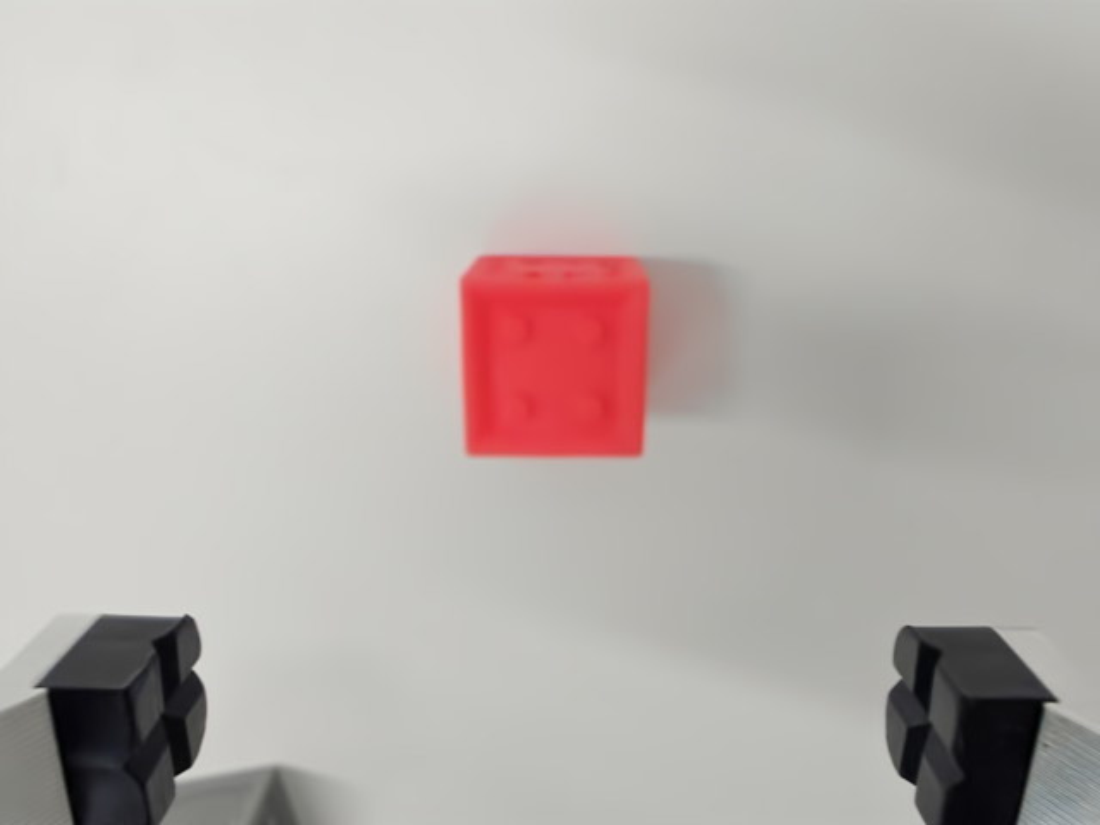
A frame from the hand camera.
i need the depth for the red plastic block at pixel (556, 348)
25.2 cm
